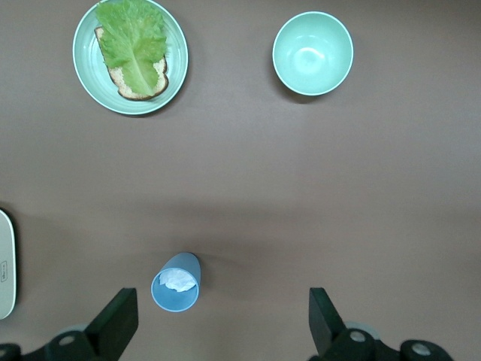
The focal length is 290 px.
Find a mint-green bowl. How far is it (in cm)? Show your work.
Pixel: (313, 53)
Edges: (272, 53), (353, 53)
Size in pixels = 353 - 272 = 81 px
Physical size ≈ 13.5 cm
Distance = focal length × physical size / size in pixels = 290 × 13.5 / 81 = 48.3 cm
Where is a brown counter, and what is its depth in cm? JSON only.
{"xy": [338, 195], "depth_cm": 56.7}
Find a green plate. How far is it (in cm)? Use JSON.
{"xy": [85, 60], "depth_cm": 50.7}
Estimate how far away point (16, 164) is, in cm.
54.6
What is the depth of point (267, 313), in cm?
60.2
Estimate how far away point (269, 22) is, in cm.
51.8
